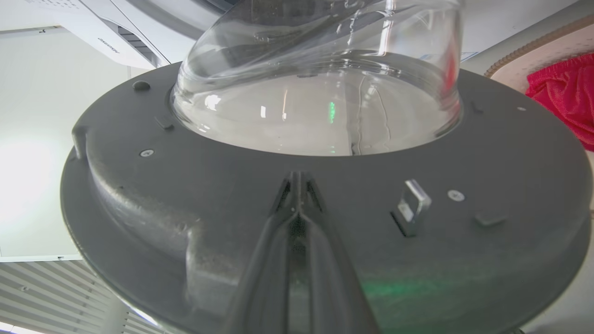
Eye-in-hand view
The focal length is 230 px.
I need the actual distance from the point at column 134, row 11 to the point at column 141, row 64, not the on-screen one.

16.5 cm

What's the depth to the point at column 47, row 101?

98.5 cm

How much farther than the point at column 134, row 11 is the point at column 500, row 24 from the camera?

8.2 cm

